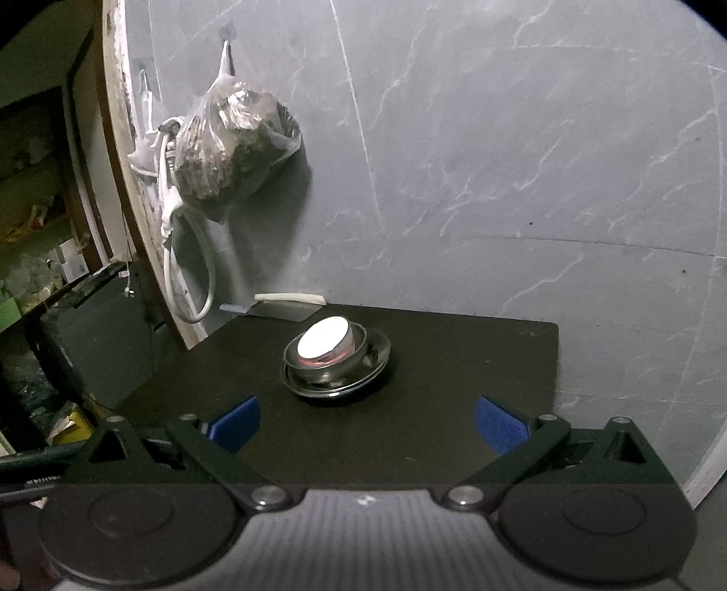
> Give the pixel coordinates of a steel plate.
(x=380, y=359)
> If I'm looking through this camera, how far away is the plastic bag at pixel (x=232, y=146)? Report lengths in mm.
506 millimetres.
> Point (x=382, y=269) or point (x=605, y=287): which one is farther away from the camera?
Point (x=382, y=269).
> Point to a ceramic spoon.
I can't see the ceramic spoon here.
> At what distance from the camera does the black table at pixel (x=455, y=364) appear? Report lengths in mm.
500 millimetres.
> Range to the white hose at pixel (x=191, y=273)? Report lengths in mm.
900 millimetres.
